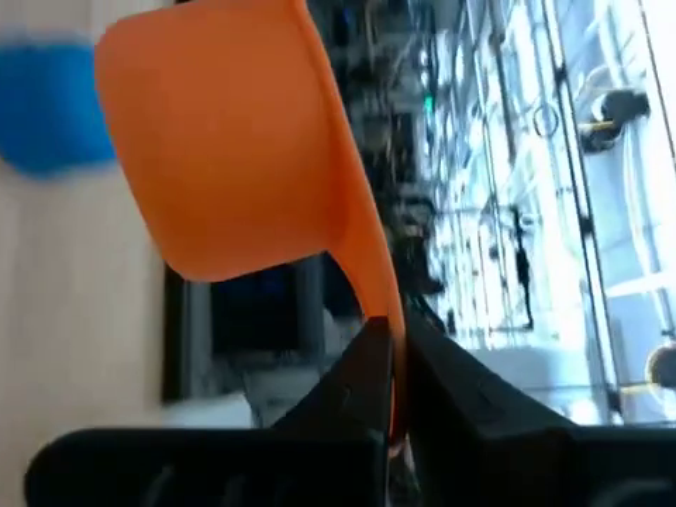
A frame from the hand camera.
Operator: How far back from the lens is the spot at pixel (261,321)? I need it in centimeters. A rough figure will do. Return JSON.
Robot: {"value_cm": 243}
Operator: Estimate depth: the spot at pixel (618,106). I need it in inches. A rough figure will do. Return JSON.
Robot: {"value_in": 129}
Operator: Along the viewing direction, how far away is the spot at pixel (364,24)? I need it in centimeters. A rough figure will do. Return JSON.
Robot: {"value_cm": 471}
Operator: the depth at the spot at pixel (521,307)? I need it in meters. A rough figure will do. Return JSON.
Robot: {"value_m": 3.66}
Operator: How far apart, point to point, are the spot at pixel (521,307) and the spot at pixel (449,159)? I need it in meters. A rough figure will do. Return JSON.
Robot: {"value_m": 1.52}
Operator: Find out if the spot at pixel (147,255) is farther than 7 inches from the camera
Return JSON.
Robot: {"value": true}
